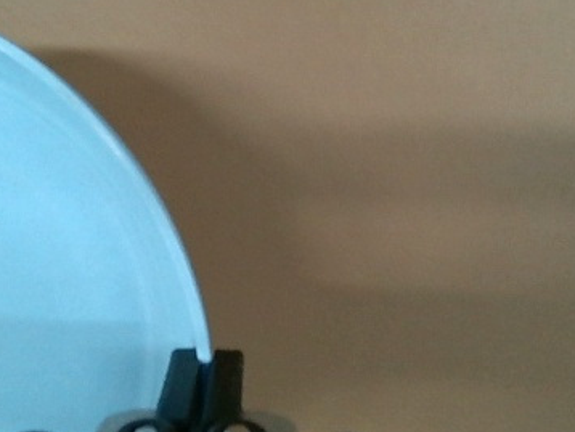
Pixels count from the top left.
Q: Camera-to-point (429, 403) range?
A: 27.4 cm.
Q: Camera distance of point (532, 130)?
A: 24.4 cm.
Q: how far away is point (251, 158) from the camera in this shot
A: 24.1 cm.
Q: Which is the more faraway one, point (370, 97) or point (31, 73)?
A: Point (370, 97).
